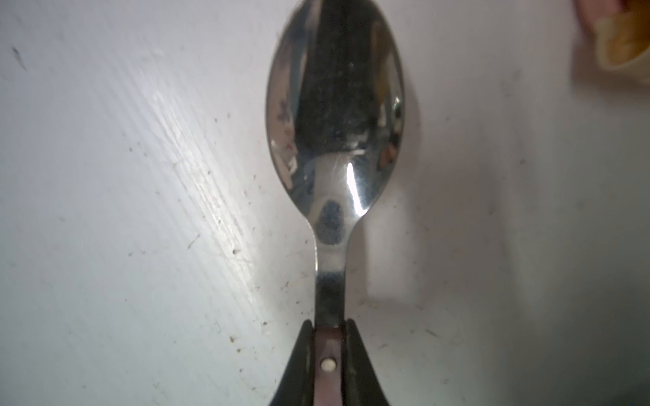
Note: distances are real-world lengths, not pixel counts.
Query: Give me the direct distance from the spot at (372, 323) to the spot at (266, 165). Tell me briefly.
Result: Somewhere around 0.088 meters.
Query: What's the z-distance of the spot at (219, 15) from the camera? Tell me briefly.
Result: Maybe 0.079 meters.
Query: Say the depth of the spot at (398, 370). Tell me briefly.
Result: 0.122 meters or so.
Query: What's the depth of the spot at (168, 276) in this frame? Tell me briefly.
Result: 0.097 meters.
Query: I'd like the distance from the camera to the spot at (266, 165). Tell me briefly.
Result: Roughly 0.091 meters from the viewpoint.
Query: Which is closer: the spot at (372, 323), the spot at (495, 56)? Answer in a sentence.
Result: It's the spot at (495, 56).
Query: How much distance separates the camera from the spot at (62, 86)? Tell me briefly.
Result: Roughly 0.078 meters.
